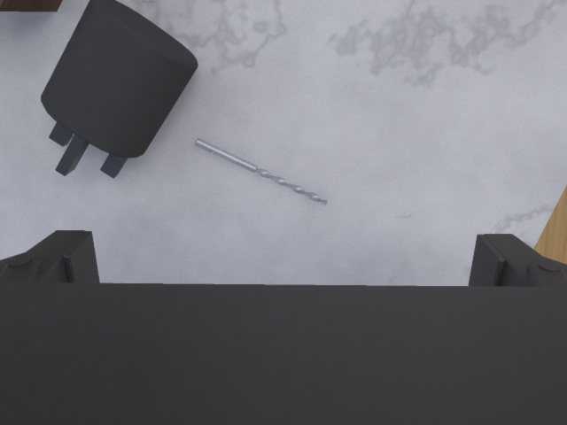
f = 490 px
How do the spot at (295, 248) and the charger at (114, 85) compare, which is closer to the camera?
the charger at (114, 85)

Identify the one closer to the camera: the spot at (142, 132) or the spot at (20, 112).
the spot at (142, 132)

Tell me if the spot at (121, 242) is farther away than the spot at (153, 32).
yep

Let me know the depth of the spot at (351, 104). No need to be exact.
19 cm

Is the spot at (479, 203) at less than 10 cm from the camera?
nope

